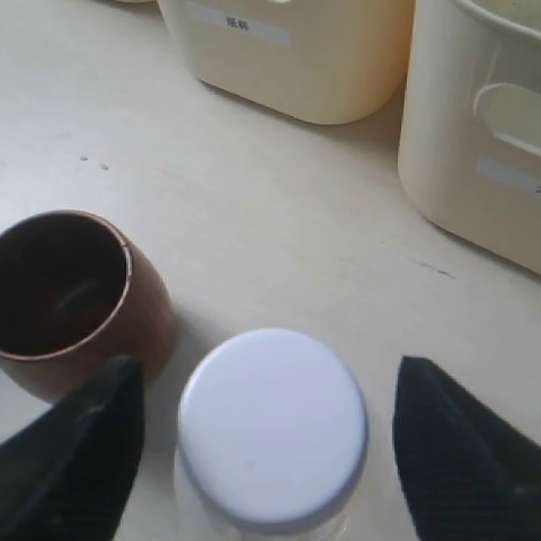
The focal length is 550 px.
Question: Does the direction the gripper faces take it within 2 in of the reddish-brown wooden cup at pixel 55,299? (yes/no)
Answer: no

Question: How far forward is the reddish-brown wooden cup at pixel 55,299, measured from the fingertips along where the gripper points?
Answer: approx. 5.4 in

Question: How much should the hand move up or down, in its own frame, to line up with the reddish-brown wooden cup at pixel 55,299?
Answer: 1.7 in down

